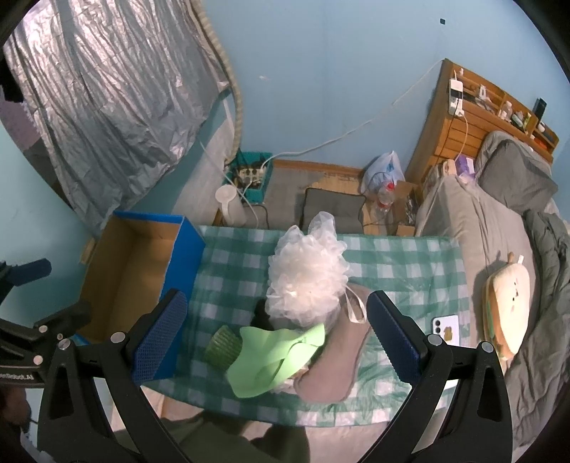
**Question:** Tell me: the spot at pixel (451, 169) or the spot at pixel (225, 107), which is nearer the camera?
Options: the spot at pixel (225, 107) | the spot at pixel (451, 169)
**Answer:** the spot at pixel (451, 169)

**Question:** Tell me: the spot at pixel (243, 418) or the spot at pixel (209, 108), which is nearer the camera?
Options: the spot at pixel (243, 418) | the spot at pixel (209, 108)
**Answer:** the spot at pixel (243, 418)

**Question:** Tell me: the spot at pixel (229, 105) or the spot at pixel (246, 382), which is nearer the camera?
Options: the spot at pixel (246, 382) | the spot at pixel (229, 105)
**Answer:** the spot at pixel (246, 382)

**Question:** Tell me the distance from the camera to the spot at pixel (222, 279).
Options: 75.4 centimetres | 42.5 centimetres
**Answer:** 42.5 centimetres

